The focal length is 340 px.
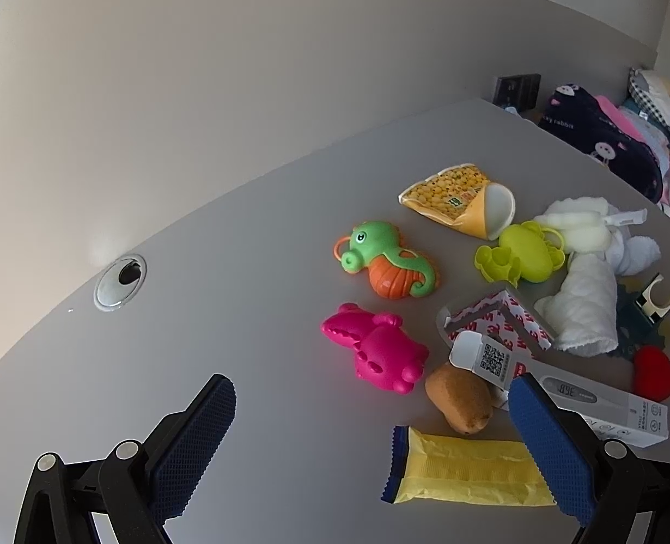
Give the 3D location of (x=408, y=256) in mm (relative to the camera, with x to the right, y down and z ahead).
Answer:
(52, -12, 238)

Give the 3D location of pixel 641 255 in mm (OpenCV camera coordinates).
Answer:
(302, -23, 230)

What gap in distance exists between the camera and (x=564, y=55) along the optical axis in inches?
21.53

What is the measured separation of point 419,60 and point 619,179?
0.33 meters

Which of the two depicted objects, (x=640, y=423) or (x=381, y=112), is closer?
(x=640, y=423)

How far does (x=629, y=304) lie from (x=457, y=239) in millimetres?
176

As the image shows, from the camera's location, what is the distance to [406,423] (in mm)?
185

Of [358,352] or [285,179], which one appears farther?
[285,179]

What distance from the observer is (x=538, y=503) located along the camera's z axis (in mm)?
133

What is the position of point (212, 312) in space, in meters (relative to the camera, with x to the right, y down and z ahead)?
(-0.095, 0.030, 0.247)

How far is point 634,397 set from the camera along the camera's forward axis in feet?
0.48

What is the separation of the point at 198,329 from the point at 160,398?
6.0 centimetres

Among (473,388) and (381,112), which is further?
(381,112)

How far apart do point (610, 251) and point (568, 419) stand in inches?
8.81

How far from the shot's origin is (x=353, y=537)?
0.471ft

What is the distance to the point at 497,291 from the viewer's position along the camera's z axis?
204 mm

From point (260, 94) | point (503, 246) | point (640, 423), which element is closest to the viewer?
point (640, 423)

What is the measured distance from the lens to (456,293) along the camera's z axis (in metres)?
0.24

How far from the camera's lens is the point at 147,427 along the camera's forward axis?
0.623 ft

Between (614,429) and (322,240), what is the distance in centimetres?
26.9

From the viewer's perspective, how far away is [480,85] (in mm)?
468

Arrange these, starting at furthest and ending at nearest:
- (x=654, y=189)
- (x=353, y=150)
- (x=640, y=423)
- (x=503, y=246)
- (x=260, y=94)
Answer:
(x=654, y=189), (x=353, y=150), (x=260, y=94), (x=503, y=246), (x=640, y=423)

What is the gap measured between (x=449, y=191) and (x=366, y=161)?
10.7 cm
